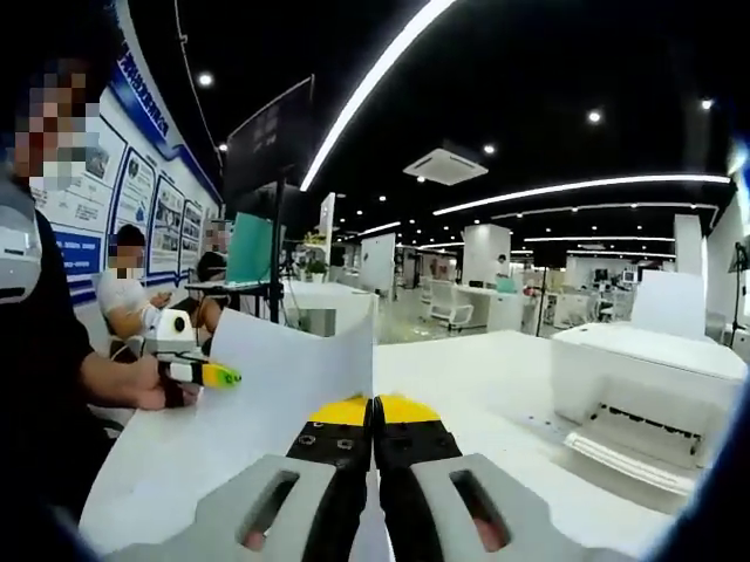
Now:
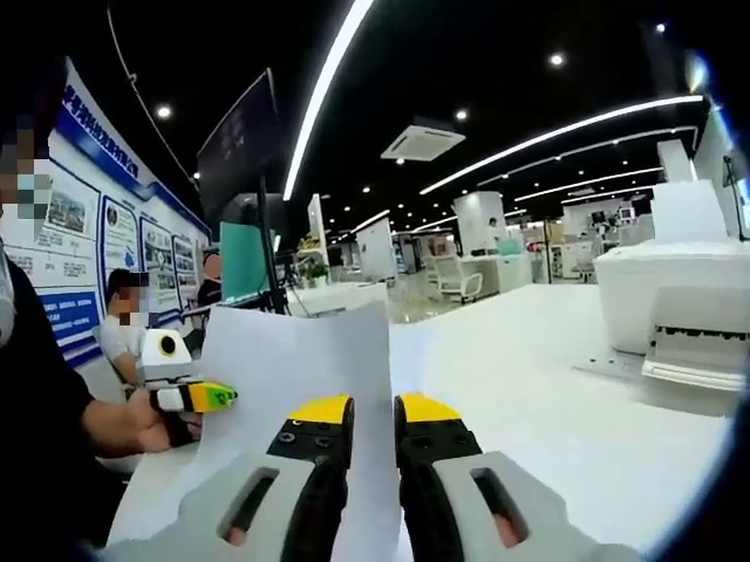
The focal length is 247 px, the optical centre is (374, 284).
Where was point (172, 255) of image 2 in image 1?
[181, 219]
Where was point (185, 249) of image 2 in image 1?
[195, 216]
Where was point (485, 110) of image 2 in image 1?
[512, 150]
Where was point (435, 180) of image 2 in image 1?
[450, 204]
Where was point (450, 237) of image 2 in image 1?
[453, 261]
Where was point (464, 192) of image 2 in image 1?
[476, 222]
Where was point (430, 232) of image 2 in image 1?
[435, 252]
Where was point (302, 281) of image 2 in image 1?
[300, 273]
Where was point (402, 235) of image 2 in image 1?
[407, 249]
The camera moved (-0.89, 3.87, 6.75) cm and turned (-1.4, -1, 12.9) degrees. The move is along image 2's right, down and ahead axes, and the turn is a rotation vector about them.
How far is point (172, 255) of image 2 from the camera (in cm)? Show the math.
In image 1: (181, 219)
Lens distortion: too large to triangulate
Depth ~ 255.7 cm
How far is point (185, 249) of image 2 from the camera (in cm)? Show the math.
In image 1: (195, 216)
Lens distortion: too large to triangulate
Depth ~ 310.8 cm
